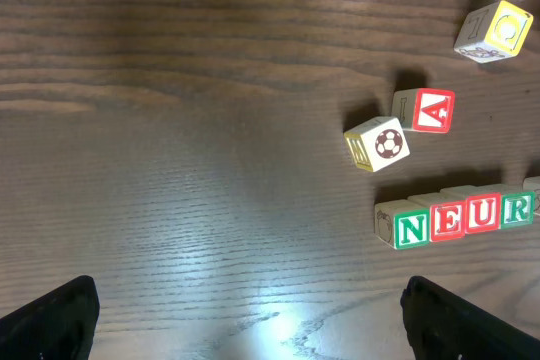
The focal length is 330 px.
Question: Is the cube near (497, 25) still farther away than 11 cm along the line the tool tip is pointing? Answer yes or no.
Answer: yes

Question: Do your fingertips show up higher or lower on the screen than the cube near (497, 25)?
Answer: lower

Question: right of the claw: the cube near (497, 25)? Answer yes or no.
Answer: yes

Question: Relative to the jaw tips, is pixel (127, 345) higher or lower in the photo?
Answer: lower

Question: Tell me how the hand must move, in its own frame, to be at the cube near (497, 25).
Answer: 17.7 cm right; 7.1 cm up; 18.1 cm forward

